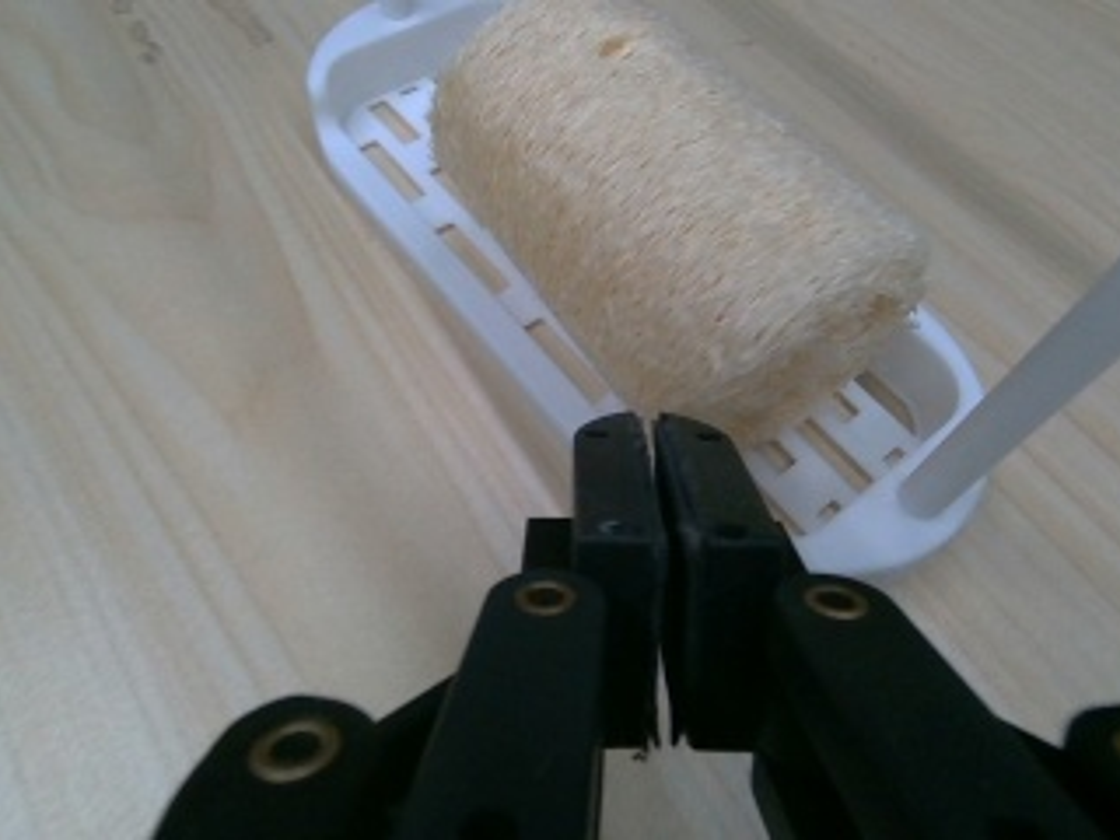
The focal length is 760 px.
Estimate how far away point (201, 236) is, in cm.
16.2
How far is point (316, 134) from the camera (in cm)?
17.9
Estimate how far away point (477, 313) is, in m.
0.15
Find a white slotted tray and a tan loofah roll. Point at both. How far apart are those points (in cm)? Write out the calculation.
White slotted tray: pixel (831, 470), depth ≈ 14.0 cm
Tan loofah roll: pixel (722, 267), depth ≈ 10.9 cm
Difference across the image ≈ 4.1 cm
Depth difference = 14.0 − 10.9 = 3.1 cm
Distance = √(difference across the image² + depth difference²) = √(4.1² + 3.1²) = 5.1 cm
